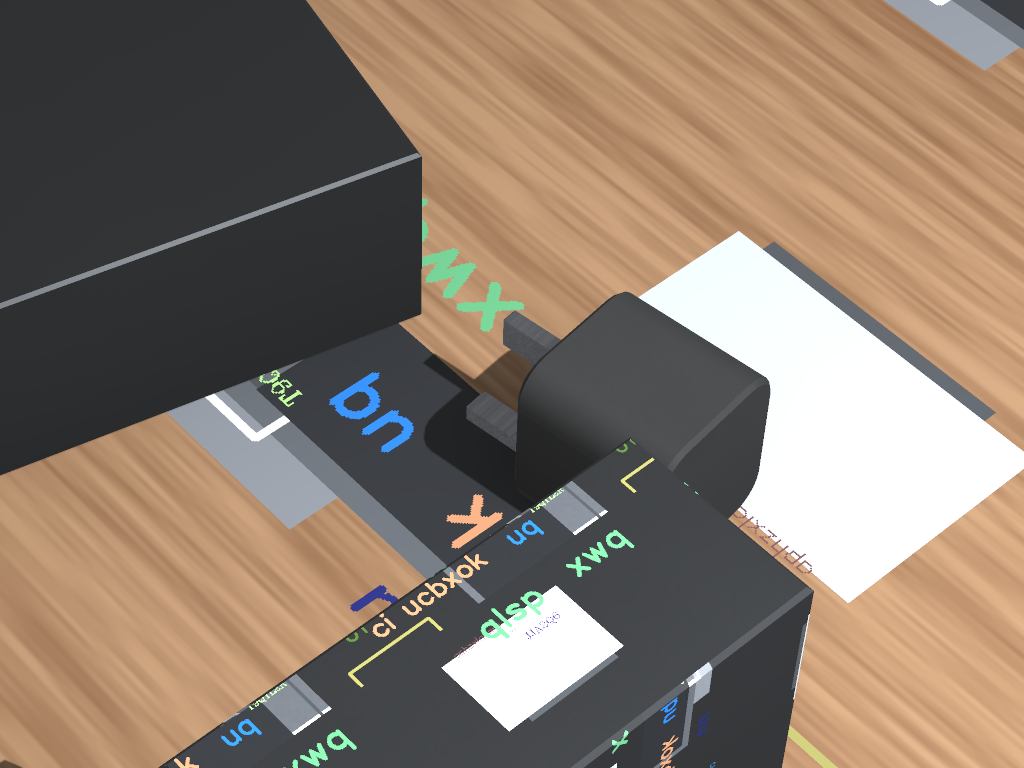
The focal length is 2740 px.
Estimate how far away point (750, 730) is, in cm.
39.8
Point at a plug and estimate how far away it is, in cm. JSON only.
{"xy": [626, 397], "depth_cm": 57.9}
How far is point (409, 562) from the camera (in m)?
0.603
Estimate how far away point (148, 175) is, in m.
0.604
